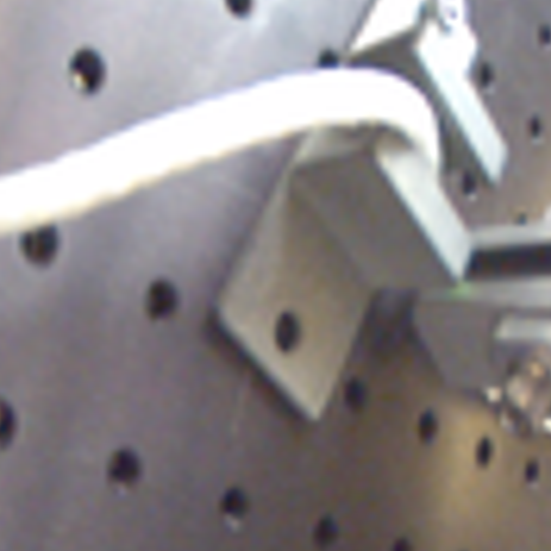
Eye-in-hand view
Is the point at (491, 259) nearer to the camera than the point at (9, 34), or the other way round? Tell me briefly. The point at (9, 34).
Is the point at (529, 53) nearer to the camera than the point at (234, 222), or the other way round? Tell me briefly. The point at (234, 222).
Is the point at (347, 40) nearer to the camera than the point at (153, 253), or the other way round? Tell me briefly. The point at (153, 253).
